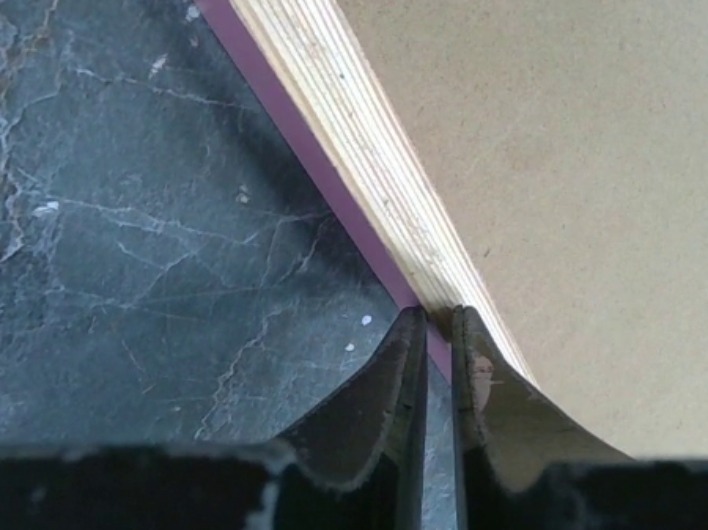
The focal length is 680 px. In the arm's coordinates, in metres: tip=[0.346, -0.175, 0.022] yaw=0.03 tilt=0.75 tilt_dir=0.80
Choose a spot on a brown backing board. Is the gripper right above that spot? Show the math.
Brown backing board: at (672, 65)
Where the gripper would land: (401, 296)
Offset right in the image ≈ 0.088 m
Offset up in the image ≈ 0.046 m
Image right, in the arm's axes = (cos(yaw), sin(yaw)) = (cos(0.03), sin(0.03)) = (1.000, 0.030)
Image up, in the arm's axes = (-sin(yaw), cos(yaw)) = (-0.030, 1.000)
Move = offset right × image right + offset up × image up = 0.088 × (1.000, 0.030) + 0.046 × (-0.030, 1.000) = (0.087, 0.049) m
Goal = tip + move = (0.346, -0.175) + (0.087, 0.049) = (0.433, -0.126) m
Distance to move = √(0.087² + 0.049²) = 0.100 m
Lined up (within 0.02 m)? 0.100 ≥ 0.02, so no
